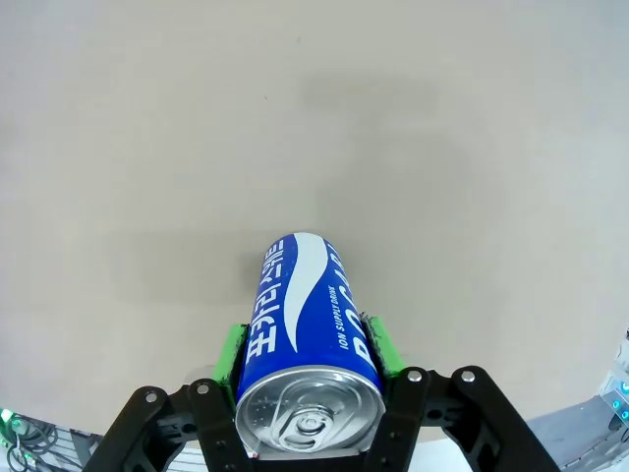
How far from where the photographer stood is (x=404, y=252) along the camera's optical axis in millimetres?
236

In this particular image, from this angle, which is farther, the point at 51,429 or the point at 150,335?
the point at 51,429

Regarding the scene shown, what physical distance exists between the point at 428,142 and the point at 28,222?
298mm

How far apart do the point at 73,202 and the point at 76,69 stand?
0.093 metres

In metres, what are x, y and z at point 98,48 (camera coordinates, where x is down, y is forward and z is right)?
(-0.127, 0.176, -0.140)

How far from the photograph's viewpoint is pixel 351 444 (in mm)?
107

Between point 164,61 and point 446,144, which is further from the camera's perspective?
point 446,144

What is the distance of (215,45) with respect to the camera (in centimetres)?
18.4

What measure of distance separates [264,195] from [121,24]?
151 mm

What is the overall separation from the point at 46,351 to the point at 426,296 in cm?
33.4

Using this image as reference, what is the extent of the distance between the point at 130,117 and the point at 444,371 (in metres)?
0.307

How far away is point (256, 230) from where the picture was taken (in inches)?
8.85

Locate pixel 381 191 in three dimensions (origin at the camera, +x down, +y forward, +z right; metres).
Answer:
(-0.033, 0.221, 0.043)

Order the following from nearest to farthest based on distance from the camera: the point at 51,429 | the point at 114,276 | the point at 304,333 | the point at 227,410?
the point at 227,410
the point at 304,333
the point at 114,276
the point at 51,429

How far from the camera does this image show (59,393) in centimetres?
26.7

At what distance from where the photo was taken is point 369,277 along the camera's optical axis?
24.1 centimetres

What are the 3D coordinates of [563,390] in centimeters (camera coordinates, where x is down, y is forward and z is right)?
(16.7, 30.6, 28.2)

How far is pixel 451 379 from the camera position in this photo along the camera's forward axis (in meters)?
0.100

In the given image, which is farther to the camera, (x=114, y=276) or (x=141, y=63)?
(x=114, y=276)

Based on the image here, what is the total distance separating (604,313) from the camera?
0.274 metres

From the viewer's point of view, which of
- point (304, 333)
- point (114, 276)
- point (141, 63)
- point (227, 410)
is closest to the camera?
point (227, 410)

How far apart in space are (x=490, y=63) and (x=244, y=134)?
0.169 metres

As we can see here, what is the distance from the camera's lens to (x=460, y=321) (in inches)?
10.17
